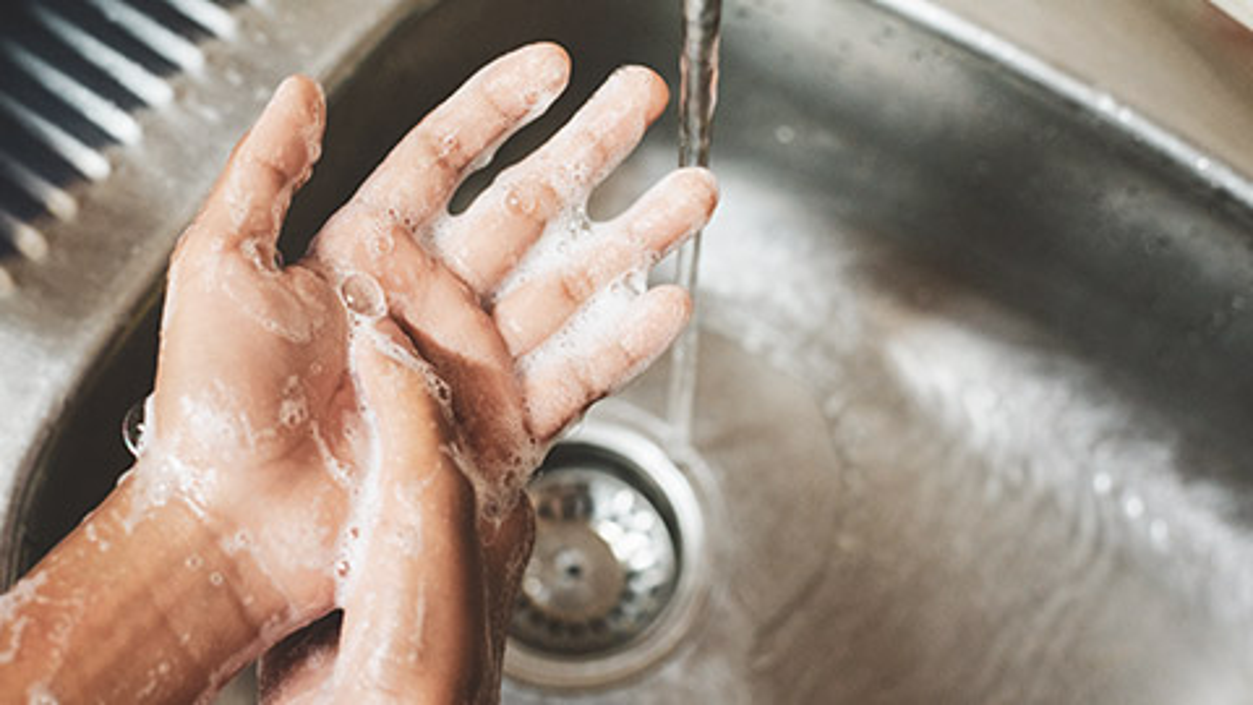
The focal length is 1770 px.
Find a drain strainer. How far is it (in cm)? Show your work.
Location: (606, 560)
Endpoints: (575, 685), (638, 429)
Apparent span = sqrt((638 - 575)^2 + (685 - 429)^2) = 264 px
True span ≈ 10.8 cm
Depth = focal length * true span / apparent span = 1770 * 10.8 / 264 = 72.4 cm
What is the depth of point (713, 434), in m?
0.747
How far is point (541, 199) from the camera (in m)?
0.617
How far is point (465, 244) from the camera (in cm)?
61.0
